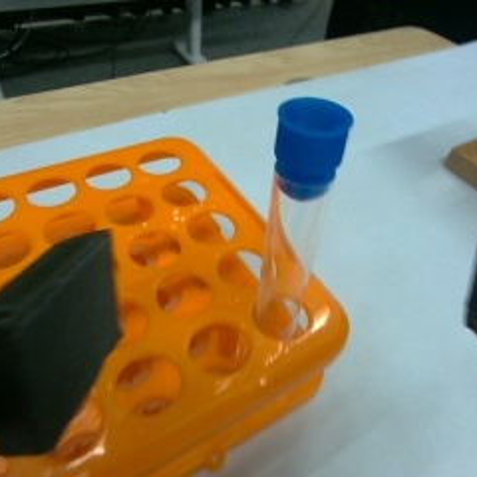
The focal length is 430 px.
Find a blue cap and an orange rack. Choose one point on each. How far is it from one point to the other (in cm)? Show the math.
Blue cap: pixel (311, 146), depth ≈ 9.0 cm
Orange rack: pixel (159, 247), depth ≈ 15.4 cm
Gap in the image plane ≈ 5.0 cm
Depth gap = 15.4 - 9.0 = 6.4 cm
Straight-line distance = sqrt(gap in the image plane^2 + depth gap^2) = sqrt(5.0^2 + 6.4^2) = 8.1 cm
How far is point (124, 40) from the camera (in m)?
1.812
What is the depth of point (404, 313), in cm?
20.4
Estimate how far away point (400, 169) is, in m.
0.285
